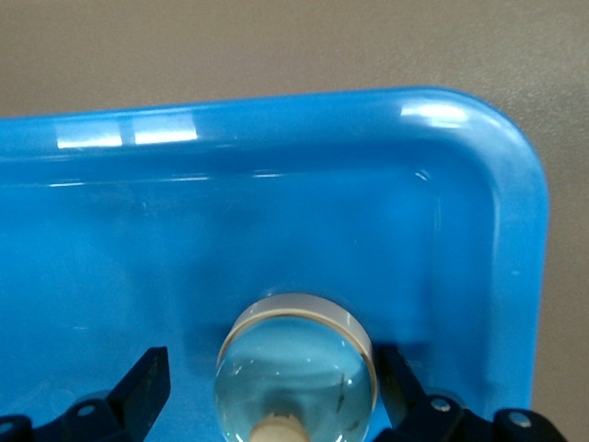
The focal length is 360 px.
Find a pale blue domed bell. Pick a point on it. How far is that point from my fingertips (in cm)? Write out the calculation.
Where the fingertips would meet: pixel (273, 352), depth ≈ 16.4 cm
Pale blue domed bell: pixel (296, 373), depth ≈ 11.4 cm
Forward = object depth - fingertip depth = 11.4 - 16.4 = -5.0 cm
Right of the fingertips ≈ 1.1 cm
Down from the fingertips ≈ -1.1 cm
Total distance = sqrt(forward^2 + right^2 + down^2) = sqrt((-5.0)^2 + 1.1^2 + (-1.1)^2) = 5.2 cm
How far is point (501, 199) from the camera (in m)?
0.10
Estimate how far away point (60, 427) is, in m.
0.10
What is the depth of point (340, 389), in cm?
11.4
